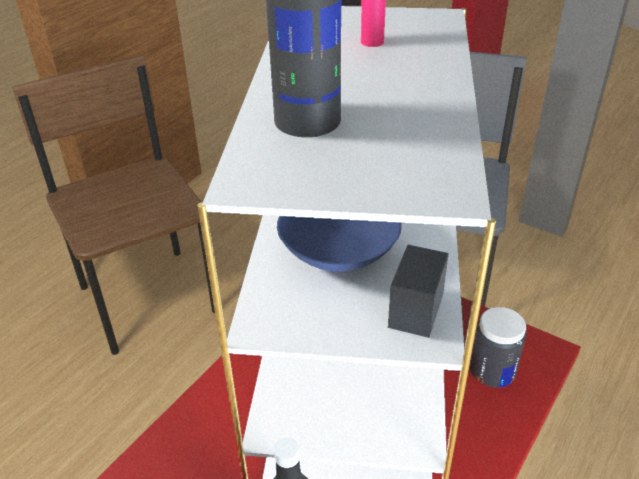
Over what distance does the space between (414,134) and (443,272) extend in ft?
0.53

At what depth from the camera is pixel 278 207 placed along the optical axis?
0.65m

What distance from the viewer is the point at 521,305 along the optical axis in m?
2.55

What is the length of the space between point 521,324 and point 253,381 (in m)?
0.49

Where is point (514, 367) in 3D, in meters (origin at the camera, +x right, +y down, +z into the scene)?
(0.345, 0.227, 1.224)

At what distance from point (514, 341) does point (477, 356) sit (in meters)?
0.08

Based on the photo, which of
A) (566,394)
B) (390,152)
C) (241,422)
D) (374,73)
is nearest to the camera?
(390,152)

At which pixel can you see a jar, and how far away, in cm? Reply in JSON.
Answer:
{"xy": [498, 347], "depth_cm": 118.2}

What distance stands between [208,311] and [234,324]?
5.808 feet

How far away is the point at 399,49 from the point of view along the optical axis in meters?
0.92

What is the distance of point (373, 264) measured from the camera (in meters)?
0.89

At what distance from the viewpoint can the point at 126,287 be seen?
2.66 m

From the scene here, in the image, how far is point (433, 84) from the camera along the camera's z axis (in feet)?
2.75

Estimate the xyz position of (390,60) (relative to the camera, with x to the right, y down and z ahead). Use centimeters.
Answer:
(9.2, -23.1, 89.2)

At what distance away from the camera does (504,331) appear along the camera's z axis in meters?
1.18

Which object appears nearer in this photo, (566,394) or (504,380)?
(504,380)

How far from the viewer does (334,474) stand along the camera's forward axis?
111.6 centimetres

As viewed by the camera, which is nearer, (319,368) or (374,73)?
(374,73)
